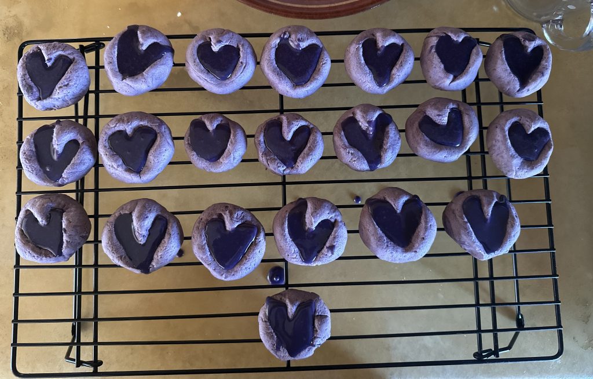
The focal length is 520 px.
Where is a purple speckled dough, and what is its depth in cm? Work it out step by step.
Pixel: (141, 233)
Edges: (101, 237), (182, 230)
Apparent size = √((182 - 101)² + (237 - 230)²) = 81 px
Physical size ≈ 5.9 cm
Distance = focal length × physical size / apparent size = 520 × 5.9 / 81 = 37.9 cm
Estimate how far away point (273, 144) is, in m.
0.380
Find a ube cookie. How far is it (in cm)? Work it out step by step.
Pixel: (396, 226)
Edges: (365, 203), (429, 248)
Apparent size = √((429 - 365)² + (248 - 203)²) = 78 px
Physical size ≈ 5.7 cm
Distance = focal length × physical size / apparent size = 520 × 5.7 / 78 = 38.0 cm
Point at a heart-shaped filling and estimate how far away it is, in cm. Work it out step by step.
Pixel: (306, 234)
Edges: (295, 204), (317, 257)
Apparent size = √((317 - 295)² + (257 - 204)²) = 57 px
Physical size ≈ 4.0 cm
Distance = focal length × physical size / apparent size = 520 × 4.0 / 57 = 36.5 cm
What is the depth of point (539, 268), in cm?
44.5
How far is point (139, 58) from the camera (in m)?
0.384
